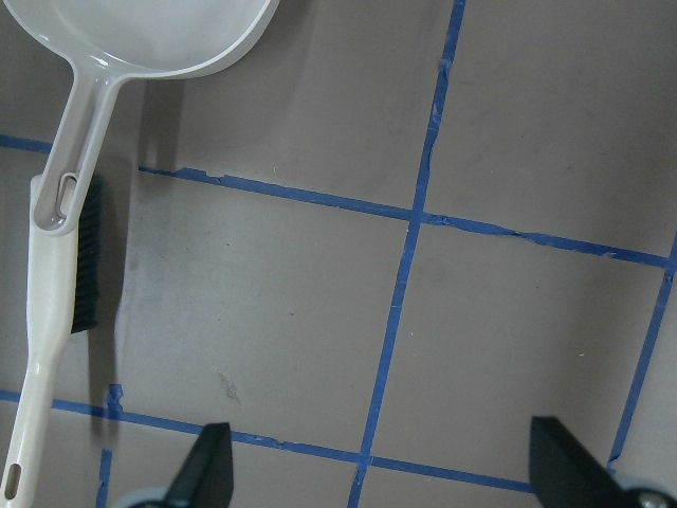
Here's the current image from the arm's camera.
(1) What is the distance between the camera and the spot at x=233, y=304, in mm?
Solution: 447
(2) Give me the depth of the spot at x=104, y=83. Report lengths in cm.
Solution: 37.5
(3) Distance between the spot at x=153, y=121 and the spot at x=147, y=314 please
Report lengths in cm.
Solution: 17.3
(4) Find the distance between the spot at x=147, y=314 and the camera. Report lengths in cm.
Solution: 44.9
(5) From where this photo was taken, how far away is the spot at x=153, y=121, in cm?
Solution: 42.0
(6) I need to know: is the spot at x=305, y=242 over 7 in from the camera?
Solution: yes
